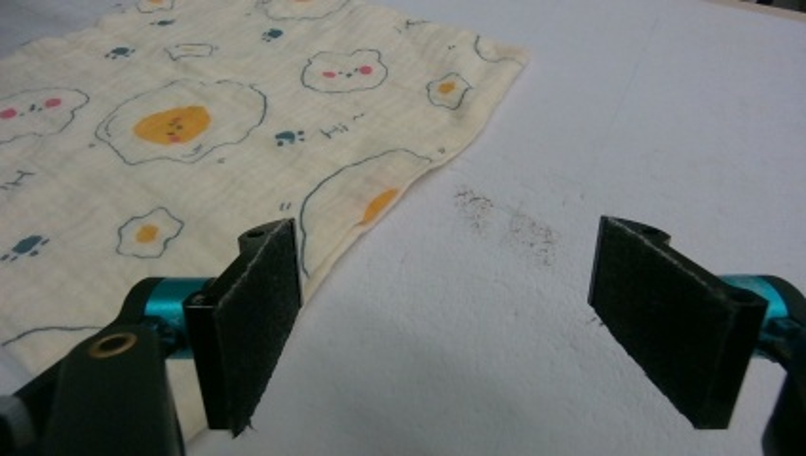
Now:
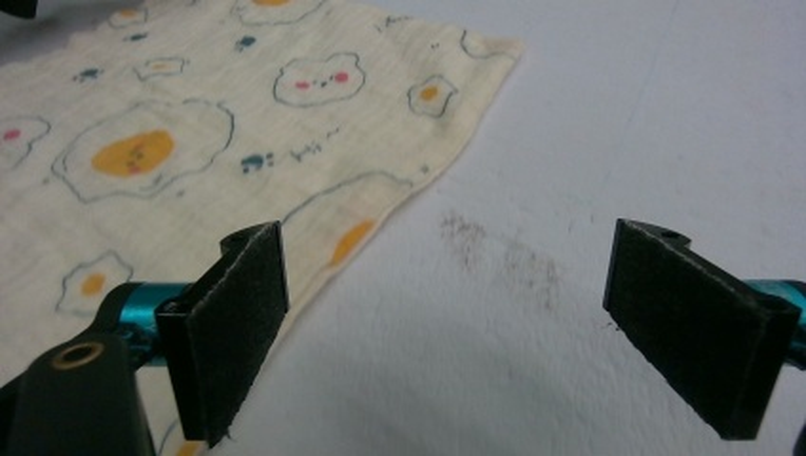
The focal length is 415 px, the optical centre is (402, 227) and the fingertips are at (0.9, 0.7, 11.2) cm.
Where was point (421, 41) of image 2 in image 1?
[439, 42]
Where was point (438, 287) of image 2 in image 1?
[454, 245]
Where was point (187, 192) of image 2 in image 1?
[226, 160]
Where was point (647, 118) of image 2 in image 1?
[629, 118]
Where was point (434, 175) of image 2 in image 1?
[450, 156]
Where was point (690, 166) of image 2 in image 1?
[664, 158]
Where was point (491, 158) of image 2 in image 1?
[499, 145]
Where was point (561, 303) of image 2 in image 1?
[557, 260]
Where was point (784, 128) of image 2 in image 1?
[739, 130]
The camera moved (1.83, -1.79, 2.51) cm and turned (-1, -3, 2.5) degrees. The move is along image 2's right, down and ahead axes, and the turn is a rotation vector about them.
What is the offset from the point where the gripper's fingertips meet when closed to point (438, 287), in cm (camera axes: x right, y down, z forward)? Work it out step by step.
Same point in image 1: (454, 245)
Lens distortion: small
With the camera's turn undone = (454, 245) rotated by (1, 3, -2.5) degrees = (477, 235)
Disparity in y = 235 − 287 = -52 px
Pixels from centre = 235 − 227 = 8 px
Depth = (focal length × move down − pixels from centre × move ahead) / disparity = (415 × (-1.79) − 8 × 2.51) / (-52) = (-742.85 − 20.08) / (-52) = -762.93 / (-52) = 14.7 cm
Right of the camera = (x − centre x) × depth / focal length = (438 − 402) × 14.7 / 415 = 1.3 cm
Down from the camera = (y − centre y) × depth / focal length = (287 − 227) × 14.7 / 415 = 2.1 cm
From the fingertips = (right, down, depth) − fingertips = (1.3, 2.1, 14.7) − (0.9, 0.7, 11.2) = (0.4, 1.4, 3.5) cm
Between the fingers? no
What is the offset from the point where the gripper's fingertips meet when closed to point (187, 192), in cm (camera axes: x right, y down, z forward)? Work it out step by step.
Same point in image 1: (226, 160)
Lens distortion: small
With the camera's turn undone = (226, 160) rotated by (1, 3, -2.5) degrees = (248, 161)
Disparity in x = 248 − 187 = 61 px
Pixels from centre = 248 − 402 = -154 px
Depth = (focal length × move right − pixels from centre × move ahead) / disparity = (415 × 1.83 − (-154) × 2.51) / 61 = (759.45 − (-386.54)) / 61 = 1145.99 / 61 = 18.8 cm
Right of the camera = (x − centre x) × depth / focal length = (187 − 402) × 18.8 / 415 = -9.7 cm
Down from the camera = (y − centre y) × depth / focal length = (192 − 227) × 18.8 / 415 = -1.6 cm
From the fingertips = (right, down, depth) − fingertips = (-9.7, -1.6, 18.8) − (0.9, 0.7, 11.2) = (-10.6, -2.3, 7.6) cm
Between the fingers? no
